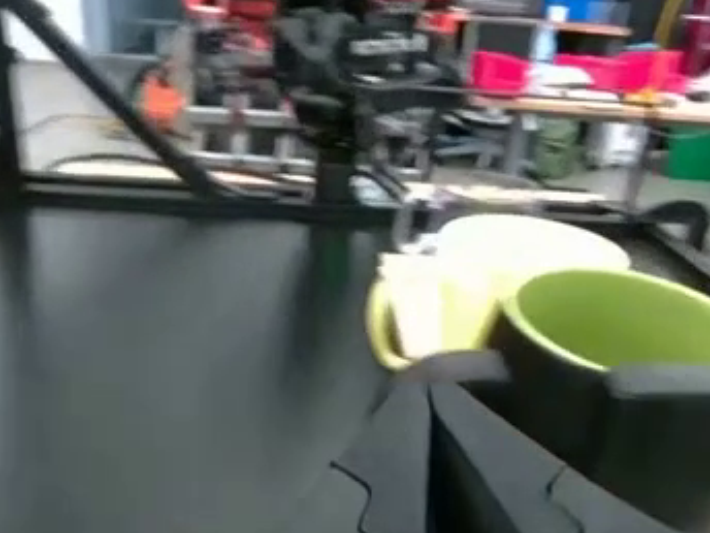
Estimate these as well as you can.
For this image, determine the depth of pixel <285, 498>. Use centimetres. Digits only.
33.6
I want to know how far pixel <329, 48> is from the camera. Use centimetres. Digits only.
54.4
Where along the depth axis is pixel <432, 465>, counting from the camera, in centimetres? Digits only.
8.4
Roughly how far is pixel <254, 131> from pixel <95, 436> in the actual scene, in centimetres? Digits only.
186.2
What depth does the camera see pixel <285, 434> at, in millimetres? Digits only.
384
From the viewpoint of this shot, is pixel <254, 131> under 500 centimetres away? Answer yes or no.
yes
